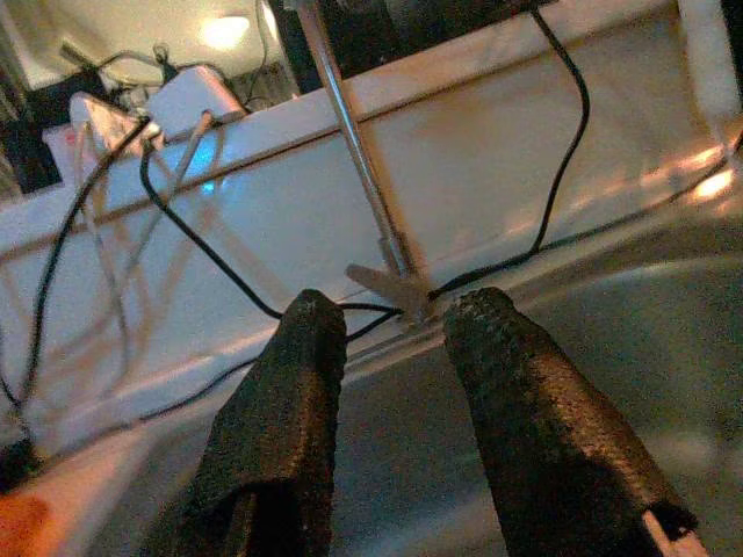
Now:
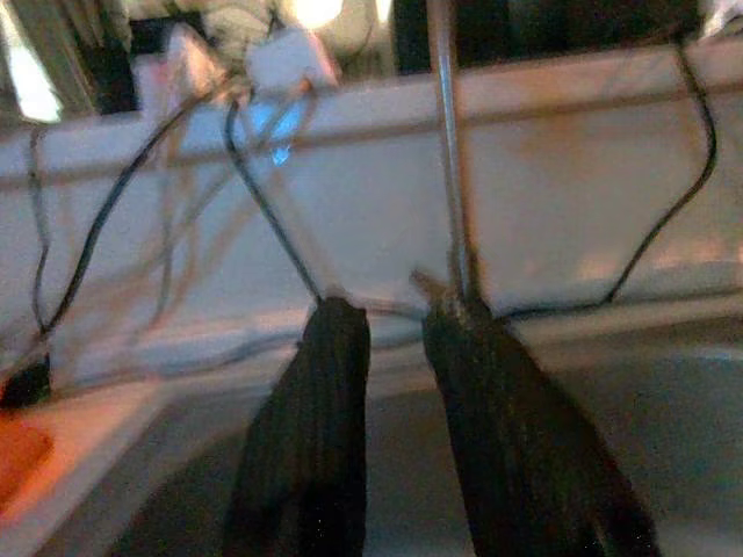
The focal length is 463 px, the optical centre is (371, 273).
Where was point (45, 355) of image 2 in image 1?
[26, 429]
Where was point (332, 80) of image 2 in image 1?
[233, 107]
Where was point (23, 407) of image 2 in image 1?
[15, 482]
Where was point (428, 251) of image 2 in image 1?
[363, 243]
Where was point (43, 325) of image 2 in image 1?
[16, 401]
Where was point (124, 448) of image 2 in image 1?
[119, 493]
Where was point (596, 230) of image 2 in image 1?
[509, 188]
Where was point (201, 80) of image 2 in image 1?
[111, 135]
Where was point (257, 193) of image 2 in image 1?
[190, 228]
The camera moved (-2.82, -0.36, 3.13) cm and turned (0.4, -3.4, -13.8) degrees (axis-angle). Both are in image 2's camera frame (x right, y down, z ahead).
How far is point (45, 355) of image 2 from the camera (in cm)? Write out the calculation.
Same point in image 1: (26, 429)
Lens distortion: small
Without the rotation = (26, 429) rotated by (-0.4, 3.4, 13.8) degrees = (40, 346)
Parallax in y = 346 - 355 = -9 px, too small to triangulate
Estimated depth: about 43.0 cm
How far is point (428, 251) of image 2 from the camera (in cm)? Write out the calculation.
Same point in image 1: (363, 243)
Lens distortion: small
Without the rotation = (363, 243) rotated by (-0.4, 3.4, 13.8) degrees = (397, 248)
Parallax in x = 397 - 428 = -31 px
Pixels from centre = 397 - 371 = 26 px
Depth = (focal length * move right - pixels from centre * move ahead) / parallax = (463 * (-2.82) - 26 * 3.13) / (-31) = (-1305.66 - 81.38) / (-31) = -1387.04 / (-31) = 44.7 cm
